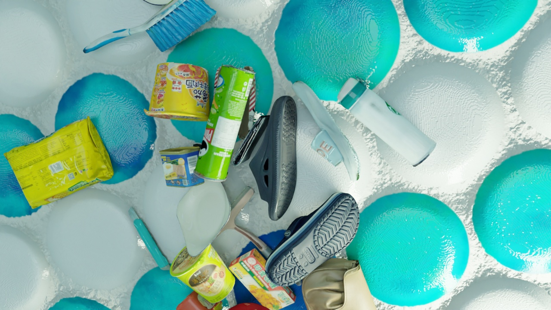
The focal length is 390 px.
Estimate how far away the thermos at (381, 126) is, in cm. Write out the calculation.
Edge pixels: (342, 86), (427, 157)
Physical size across the view ≈ 23.1 cm
Size in pixels = √((427 − 342)² + (157 − 86)²) = 111 px
Depth = focal length × physical size / size in pixels = 390 × 23.1 / 111 = 81.2 cm
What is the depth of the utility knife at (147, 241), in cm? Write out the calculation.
Edge pixels: (129, 209), (167, 270)
Physical size across the view ≈ 17.6 cm
Size in pixels = √((167 − 129)² + (270 − 209)²) = 72 px
Depth = focal length × physical size / size in pixels = 390 × 17.6 / 72 = 95.3 cm
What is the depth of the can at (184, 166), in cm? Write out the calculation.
Edge pixels: (159, 153), (199, 148)
Physical size across the view ≈ 9.1 cm
Size in pixels = √((199 − 159)² + (153 − 148)²) = 40 px
Depth = focal length × physical size / size in pixels = 390 × 9.1 / 40 = 88.7 cm
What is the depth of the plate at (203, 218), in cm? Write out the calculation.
Edge pixels: (199, 184), (199, 254)
Physical size across the view ≈ 15.7 cm
Size in pixels = 254 − 184 = 70 px
Depth = focal length × physical size / size in pixels = 390 × 15.7 / 70 = 87.5 cm
